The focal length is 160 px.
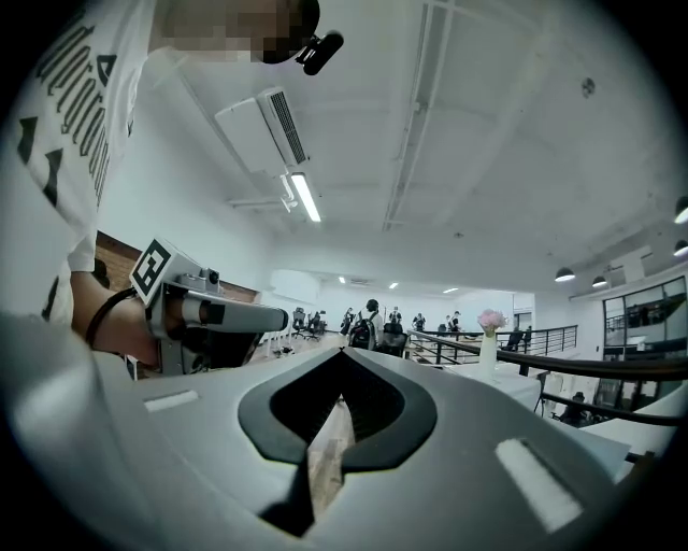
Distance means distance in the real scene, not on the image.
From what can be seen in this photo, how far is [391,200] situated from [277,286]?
3.738 meters

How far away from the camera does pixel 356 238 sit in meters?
4.037

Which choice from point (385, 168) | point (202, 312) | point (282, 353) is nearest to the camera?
point (202, 312)

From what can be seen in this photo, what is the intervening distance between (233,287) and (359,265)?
9.302 ft

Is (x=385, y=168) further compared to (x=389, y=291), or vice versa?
(x=389, y=291)

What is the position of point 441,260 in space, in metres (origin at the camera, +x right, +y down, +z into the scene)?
(2.406, -0.225, 3.726)

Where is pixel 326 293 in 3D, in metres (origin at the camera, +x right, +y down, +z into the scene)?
(-0.828, 1.015, 6.998)

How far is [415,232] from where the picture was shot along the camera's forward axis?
12.767ft

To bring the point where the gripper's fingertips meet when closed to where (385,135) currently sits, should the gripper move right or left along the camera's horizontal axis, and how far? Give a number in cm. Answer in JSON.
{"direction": "right", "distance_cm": 51.9}

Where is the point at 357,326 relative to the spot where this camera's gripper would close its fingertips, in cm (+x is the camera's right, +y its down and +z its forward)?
(15.5, 63.3, 179.6)

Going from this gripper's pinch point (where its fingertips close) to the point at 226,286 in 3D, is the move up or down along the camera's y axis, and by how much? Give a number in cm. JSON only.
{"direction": "down", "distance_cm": 27.0}

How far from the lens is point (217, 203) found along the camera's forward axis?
7.411 ft

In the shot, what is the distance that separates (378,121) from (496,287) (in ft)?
15.481

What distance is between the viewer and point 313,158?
2203mm

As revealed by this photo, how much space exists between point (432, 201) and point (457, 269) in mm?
1868

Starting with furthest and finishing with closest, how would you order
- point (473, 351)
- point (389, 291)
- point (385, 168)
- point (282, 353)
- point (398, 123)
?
point (389, 291), point (282, 353), point (385, 168), point (398, 123), point (473, 351)

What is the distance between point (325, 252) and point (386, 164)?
98.36 inches

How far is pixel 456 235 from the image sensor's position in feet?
9.176

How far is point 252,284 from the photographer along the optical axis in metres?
3.434

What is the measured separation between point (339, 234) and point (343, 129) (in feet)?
8.341

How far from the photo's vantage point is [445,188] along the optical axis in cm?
257.9

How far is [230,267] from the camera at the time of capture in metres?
2.773

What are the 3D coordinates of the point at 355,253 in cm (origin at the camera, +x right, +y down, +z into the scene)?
(24.8, -40.9, 398.3)

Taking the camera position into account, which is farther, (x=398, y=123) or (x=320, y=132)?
(x=320, y=132)

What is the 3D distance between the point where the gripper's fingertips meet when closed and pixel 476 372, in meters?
0.921

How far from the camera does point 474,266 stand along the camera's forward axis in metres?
3.585

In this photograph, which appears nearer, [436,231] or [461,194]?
[461,194]
